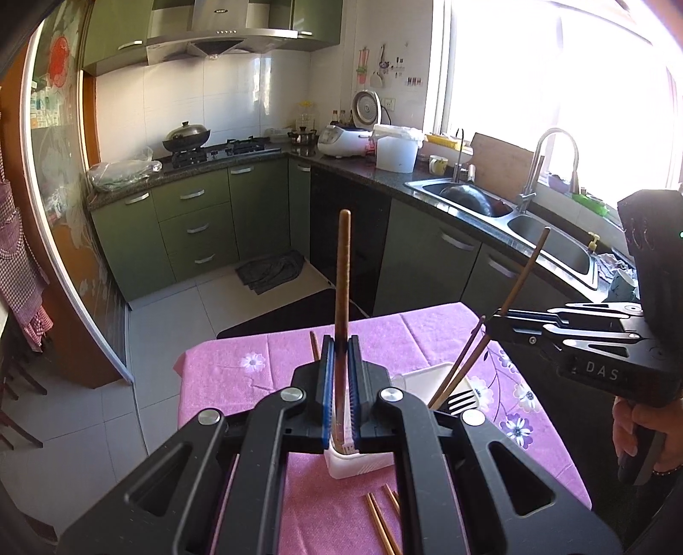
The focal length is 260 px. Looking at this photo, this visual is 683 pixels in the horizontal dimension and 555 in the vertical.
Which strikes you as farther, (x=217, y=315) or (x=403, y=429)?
(x=217, y=315)

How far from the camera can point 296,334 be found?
0.461m

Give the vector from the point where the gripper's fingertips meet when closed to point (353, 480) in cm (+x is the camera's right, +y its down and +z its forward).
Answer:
(1.9, 22.2, 13.3)

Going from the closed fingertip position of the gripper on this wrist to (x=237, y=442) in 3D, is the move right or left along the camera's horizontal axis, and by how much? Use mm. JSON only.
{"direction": "left", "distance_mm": 30}

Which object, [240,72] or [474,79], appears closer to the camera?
[474,79]

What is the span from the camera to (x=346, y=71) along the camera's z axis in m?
1.448

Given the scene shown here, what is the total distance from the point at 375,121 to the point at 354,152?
24.7cm

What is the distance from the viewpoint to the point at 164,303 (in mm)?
1453

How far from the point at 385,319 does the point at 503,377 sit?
0.261 metres

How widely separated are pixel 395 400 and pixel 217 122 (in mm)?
2093

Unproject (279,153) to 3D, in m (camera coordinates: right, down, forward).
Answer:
(-0.365, -0.781, 1.461)

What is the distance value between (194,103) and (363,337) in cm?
193.8

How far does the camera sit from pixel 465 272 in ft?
2.643

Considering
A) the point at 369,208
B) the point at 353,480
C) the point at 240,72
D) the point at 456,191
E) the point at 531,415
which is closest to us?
the point at 353,480

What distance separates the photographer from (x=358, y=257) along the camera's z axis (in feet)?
4.247

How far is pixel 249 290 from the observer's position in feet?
5.349

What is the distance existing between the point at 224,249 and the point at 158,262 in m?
0.458

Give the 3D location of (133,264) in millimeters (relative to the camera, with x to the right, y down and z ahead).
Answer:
(-1244, -92, 1232)

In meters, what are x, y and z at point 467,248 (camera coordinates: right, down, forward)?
(0.410, -0.099, 0.764)

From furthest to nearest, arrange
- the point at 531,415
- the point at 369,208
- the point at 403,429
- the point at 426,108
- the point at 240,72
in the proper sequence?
the point at 240,72
the point at 426,108
the point at 369,208
the point at 531,415
the point at 403,429

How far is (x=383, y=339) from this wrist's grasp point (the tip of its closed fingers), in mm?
351

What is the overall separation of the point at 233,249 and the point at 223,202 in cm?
34.8

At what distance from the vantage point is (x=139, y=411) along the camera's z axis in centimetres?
86.1

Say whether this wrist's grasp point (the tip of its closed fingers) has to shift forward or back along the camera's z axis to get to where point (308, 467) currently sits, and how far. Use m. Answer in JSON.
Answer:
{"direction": "forward", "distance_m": 0.145}

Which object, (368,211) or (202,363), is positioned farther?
(368,211)

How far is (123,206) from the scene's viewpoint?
102.5 cm

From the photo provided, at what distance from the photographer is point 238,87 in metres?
1.467
